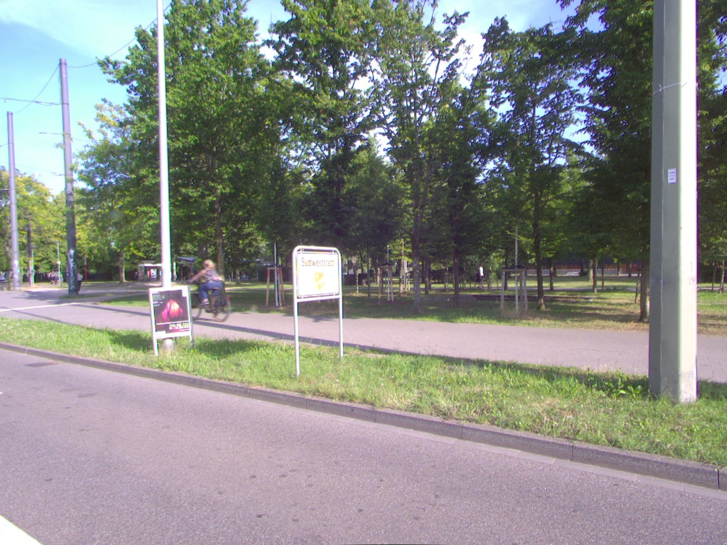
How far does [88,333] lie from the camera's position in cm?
1090

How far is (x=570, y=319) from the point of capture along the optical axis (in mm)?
10861

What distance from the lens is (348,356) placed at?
6.99 metres

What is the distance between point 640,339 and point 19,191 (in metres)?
51.2

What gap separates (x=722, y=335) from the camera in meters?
7.96

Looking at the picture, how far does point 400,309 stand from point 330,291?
26.9 feet

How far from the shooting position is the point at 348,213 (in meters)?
14.6

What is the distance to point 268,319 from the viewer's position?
12.5 metres

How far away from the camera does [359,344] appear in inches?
323

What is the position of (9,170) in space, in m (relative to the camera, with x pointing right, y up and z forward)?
(-33.26, 9.24, 44.44)

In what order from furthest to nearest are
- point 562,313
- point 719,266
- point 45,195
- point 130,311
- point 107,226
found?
1. point 45,195
2. point 107,226
3. point 130,311
4. point 562,313
5. point 719,266

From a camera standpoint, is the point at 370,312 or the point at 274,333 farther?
the point at 370,312

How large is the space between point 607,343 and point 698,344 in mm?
3296

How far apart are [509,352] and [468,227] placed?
9.30 metres

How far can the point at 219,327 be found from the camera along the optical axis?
11.3m

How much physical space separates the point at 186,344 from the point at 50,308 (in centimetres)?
1425

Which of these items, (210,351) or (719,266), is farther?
(719,266)

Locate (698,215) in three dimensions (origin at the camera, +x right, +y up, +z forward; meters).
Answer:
(3.42, 0.56, 4.36)

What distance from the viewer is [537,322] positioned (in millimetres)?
10179

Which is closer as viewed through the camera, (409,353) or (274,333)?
(409,353)

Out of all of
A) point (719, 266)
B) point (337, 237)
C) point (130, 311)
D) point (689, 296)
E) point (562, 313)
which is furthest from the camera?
point (130, 311)

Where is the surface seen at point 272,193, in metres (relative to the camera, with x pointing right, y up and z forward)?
(-3.81, 3.22, 19.24)

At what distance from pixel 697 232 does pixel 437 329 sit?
5914 millimetres
